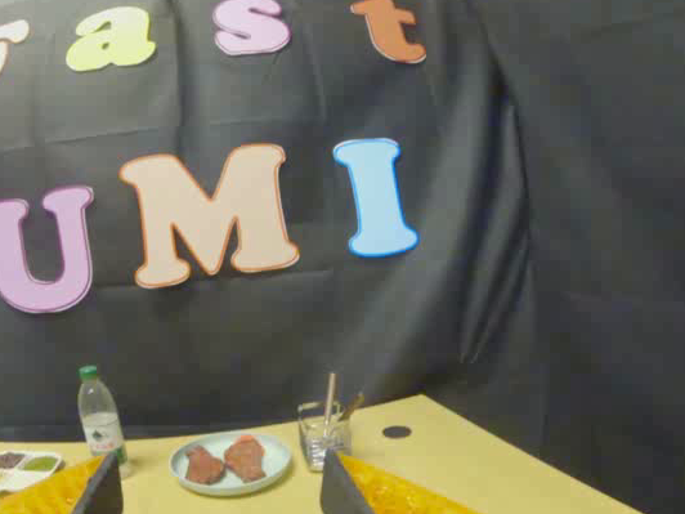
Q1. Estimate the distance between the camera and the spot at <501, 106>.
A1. ~1.062 m

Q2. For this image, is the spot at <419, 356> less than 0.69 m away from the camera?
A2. no

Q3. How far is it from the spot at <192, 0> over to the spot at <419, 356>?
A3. ~1.243 m

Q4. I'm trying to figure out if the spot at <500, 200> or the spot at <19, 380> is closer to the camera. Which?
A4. the spot at <19, 380>

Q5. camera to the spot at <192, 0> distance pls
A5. ~0.924 m

